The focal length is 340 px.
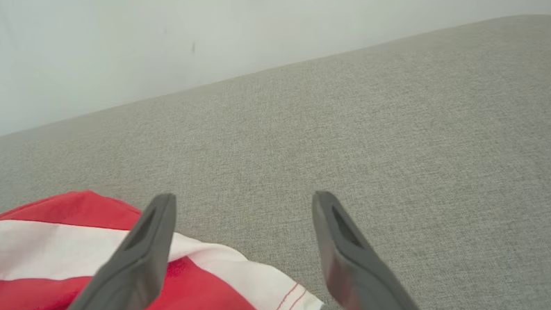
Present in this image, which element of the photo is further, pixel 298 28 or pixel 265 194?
pixel 298 28

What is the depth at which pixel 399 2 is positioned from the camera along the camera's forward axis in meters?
0.535

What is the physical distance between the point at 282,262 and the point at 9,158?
371 millimetres

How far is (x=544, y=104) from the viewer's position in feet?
0.874

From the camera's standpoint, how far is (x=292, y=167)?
261mm

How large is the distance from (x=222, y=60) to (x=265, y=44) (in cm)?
7.4

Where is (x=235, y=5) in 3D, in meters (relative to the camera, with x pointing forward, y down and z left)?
(0.531, -0.223, 0.060)

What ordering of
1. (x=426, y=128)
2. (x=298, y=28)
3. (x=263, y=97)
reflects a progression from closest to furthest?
(x=426, y=128), (x=263, y=97), (x=298, y=28)

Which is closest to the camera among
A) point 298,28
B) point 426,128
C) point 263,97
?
point 426,128

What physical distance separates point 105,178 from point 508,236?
30.5cm

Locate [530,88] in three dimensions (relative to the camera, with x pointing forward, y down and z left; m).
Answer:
(0.285, -0.053, -0.205)

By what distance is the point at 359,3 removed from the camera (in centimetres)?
53.4

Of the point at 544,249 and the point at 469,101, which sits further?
the point at 469,101

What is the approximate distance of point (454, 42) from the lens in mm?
383

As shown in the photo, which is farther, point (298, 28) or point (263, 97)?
point (298, 28)

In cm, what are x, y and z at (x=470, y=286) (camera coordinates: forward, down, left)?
(17.0, 6.7, -10.0)

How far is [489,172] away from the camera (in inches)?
8.76

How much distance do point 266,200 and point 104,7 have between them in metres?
0.459

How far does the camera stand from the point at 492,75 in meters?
0.310

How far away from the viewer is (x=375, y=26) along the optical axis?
1.818ft

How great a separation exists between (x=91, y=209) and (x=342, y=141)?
19.2 centimetres

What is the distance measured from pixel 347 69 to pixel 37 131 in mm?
401

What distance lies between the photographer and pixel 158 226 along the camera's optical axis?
0.092 meters
